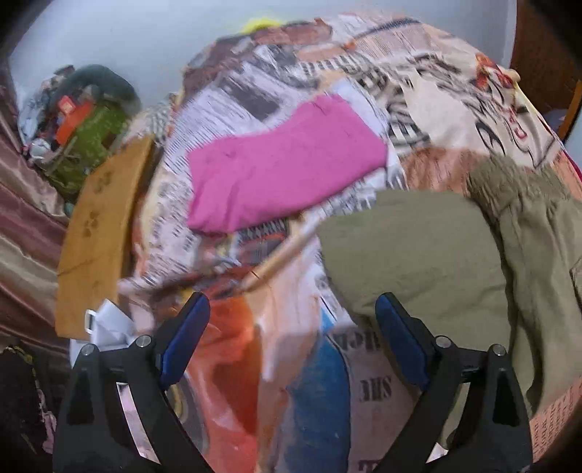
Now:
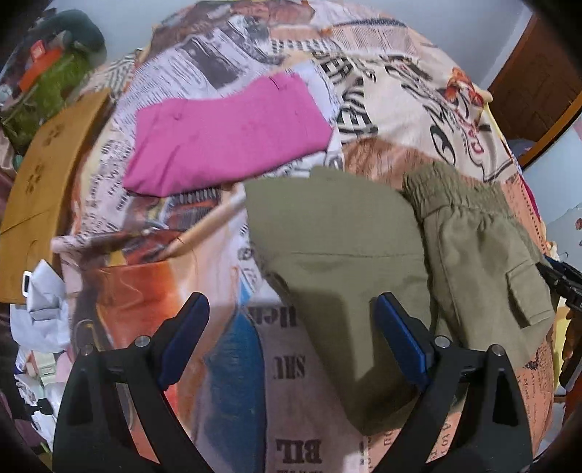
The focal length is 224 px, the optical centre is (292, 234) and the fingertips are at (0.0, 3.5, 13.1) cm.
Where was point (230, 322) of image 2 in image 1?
[313, 350]
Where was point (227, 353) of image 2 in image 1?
[312, 380]
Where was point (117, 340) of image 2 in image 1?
[195, 375]
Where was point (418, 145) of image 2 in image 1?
[469, 145]
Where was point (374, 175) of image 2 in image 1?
[435, 185]
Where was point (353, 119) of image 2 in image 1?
[402, 130]
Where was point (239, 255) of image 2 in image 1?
[317, 284]
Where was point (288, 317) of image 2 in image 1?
[373, 340]
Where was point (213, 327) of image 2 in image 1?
[295, 355]
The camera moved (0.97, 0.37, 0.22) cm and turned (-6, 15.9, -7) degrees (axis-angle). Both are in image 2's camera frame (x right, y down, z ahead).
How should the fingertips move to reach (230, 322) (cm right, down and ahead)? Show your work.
Same point in image 1: (313, 350)
Lens distortion: too large to triangulate
Estimated depth: about 15.0 cm
Right of the camera: about -4.5 cm
Down from the camera: about 6.4 cm
Offset = (right, down, depth) - fingertips = (-4.5, 6.4, 15.0) - (0.0, 3.5, 13.1) = (-4.5, 2.9, 1.9) cm
Would closing now pinch that exact spot? no
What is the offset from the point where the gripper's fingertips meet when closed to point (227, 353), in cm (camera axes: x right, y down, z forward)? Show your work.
Same point in image 1: (312, 380)
Lens distortion: too large to triangulate
Estimated depth: about 13.7 cm
Right of the camera: about -4.5 cm
Down from the camera: about 8.3 cm
Offset = (right, down, depth) - fingertips = (-4.5, 8.3, 13.7) - (0.0, 3.5, 13.1) = (-4.5, 4.8, 0.6) cm
Would closing now pinch that exact spot? no
